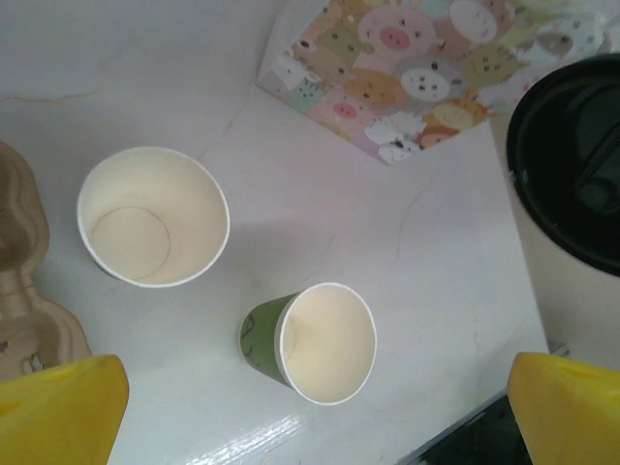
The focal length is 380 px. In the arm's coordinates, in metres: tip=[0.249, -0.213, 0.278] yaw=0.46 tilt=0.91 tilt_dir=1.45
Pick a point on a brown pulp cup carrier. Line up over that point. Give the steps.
Brown pulp cup carrier: at (40, 329)
Spot straight below the gripper: (128, 350)
Offset right in the picture: about -0.061 m
Offset up in the picture: about 0.015 m
Picture right, in the arm's axes = (cos(yaw), sin(yaw)) = (cos(0.46), sin(0.46)) = (0.896, 0.444)
Picture up, in the arm's axes = (-sin(yaw), cos(yaw)) = (-0.444, 0.896)
Move = offset right * picture right + offset up * picture up = -0.061 * (0.896, 0.444) + 0.015 * (-0.444, 0.896) = (-0.061, -0.014) m
Goal = tip + move = (0.249, -0.213) + (-0.061, -0.014) = (0.188, -0.227) m
Distance to move = sqrt((-0.061)^2 + (-0.014)^2) = 0.063 m
Lined up before moving (within 0.02 m)? 0.063 >= 0.02, so no
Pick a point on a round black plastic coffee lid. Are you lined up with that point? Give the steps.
Round black plastic coffee lid: at (563, 142)
Spot straight below the gripper: (128, 350)
Offset right in the picture: about 0.119 m
Offset up in the picture: about 0.089 m
Picture right, in the arm's axes = (cos(yaw), sin(yaw)) = (cos(0.46), sin(0.46)) = (0.896, 0.444)
Picture up, in the arm's axes = (-sin(yaw), cos(yaw)) = (-0.444, 0.896)
Move = offset right * picture right + offset up * picture up = 0.119 * (0.896, 0.444) + 0.089 * (-0.444, 0.896) = (0.067, 0.133) m
Goal = tip + move = (0.249, -0.213) + (0.067, 0.133) = (0.316, -0.080) m
Distance to move = sqrt(0.067^2 + 0.133^2) = 0.149 m
Lined up (within 0.02 m)? 0.149 >= 0.02, so no
